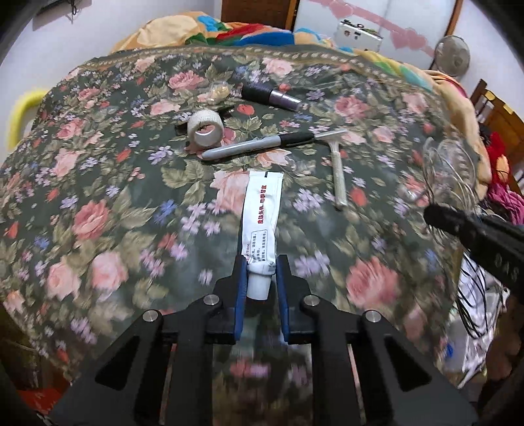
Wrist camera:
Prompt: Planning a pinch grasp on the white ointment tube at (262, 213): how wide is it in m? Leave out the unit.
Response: 0.022

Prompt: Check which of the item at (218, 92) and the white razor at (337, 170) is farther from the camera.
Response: item at (218, 92)

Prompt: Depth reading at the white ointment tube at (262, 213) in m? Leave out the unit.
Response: 0.144

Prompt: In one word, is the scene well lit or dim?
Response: Well-lit

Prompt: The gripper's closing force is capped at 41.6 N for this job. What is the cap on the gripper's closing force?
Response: The closing force is capped at 41.6 N.

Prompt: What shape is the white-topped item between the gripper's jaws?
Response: Long and narrow

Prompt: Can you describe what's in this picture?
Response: A black gripper reaches toward a slim white item on a dark flowered cloth, with several other small items lying farther back.

